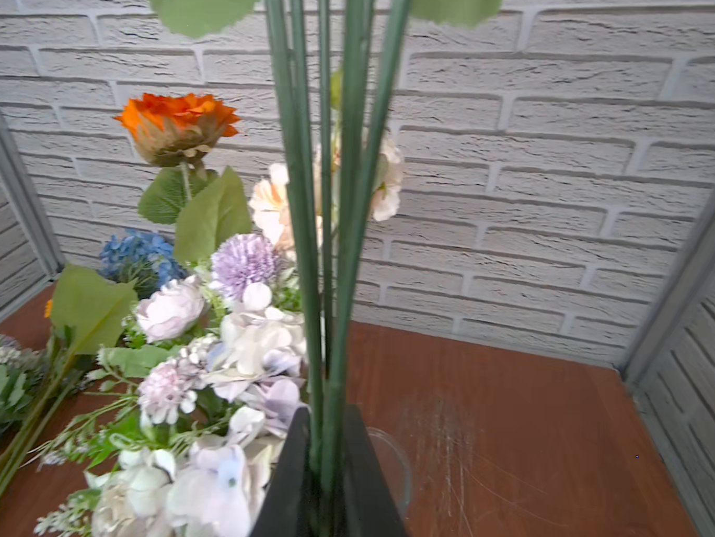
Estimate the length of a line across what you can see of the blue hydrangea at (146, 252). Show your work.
Physical span ≈ 8.6 cm
Opposite edges: (141, 279), (150, 233)
Span in the image = sqrt((150 - 141)^2 + (279 - 233)^2) = 47 px
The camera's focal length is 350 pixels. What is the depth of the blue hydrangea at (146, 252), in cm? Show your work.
Depth = focal length * physical span / span in the image = 350 * 8.6 / 47 = 64.0 cm
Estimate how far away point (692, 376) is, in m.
0.497
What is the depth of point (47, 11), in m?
0.570
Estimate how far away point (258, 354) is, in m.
0.212
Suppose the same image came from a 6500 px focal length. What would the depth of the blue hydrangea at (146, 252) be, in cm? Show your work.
Depth = focal length * physical span / span in the image = 6500 * 8.6 / 47 = 1189.4 cm
